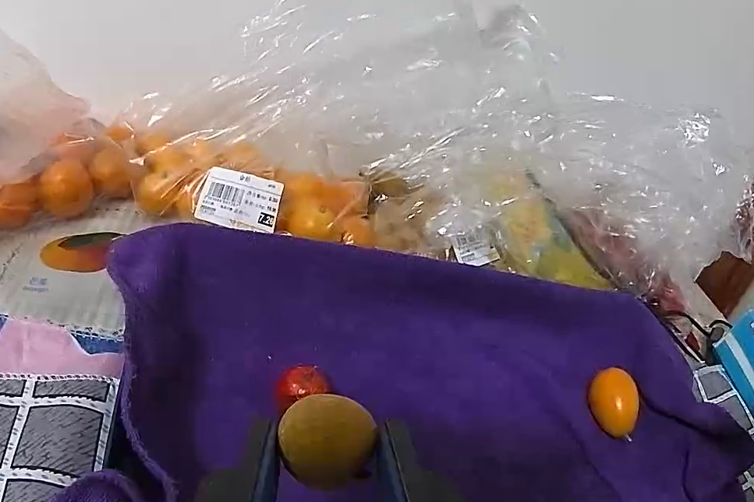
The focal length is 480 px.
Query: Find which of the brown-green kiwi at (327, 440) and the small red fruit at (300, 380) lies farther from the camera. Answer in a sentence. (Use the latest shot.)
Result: Ranking the brown-green kiwi at (327, 440) and the small red fruit at (300, 380) by depth, the farther comes out as the small red fruit.
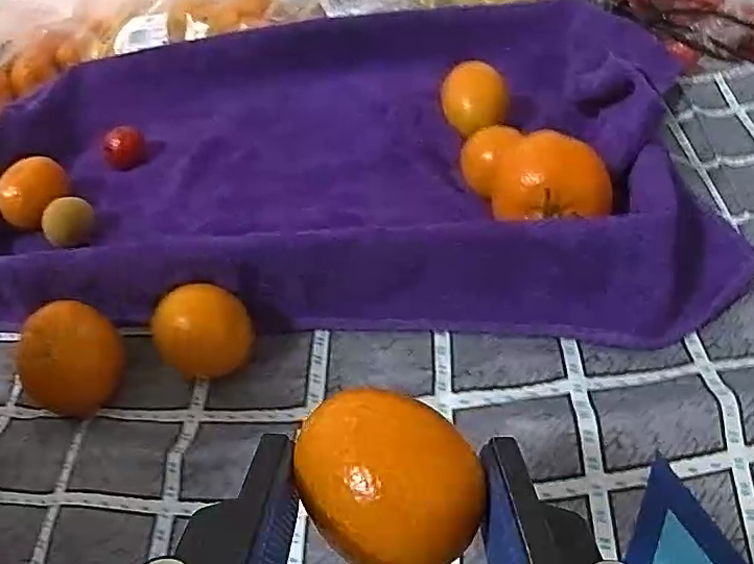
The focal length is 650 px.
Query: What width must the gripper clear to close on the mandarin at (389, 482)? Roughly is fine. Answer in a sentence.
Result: To fit around the mandarin at (389, 482), the fingers should spread 4 centimeters.
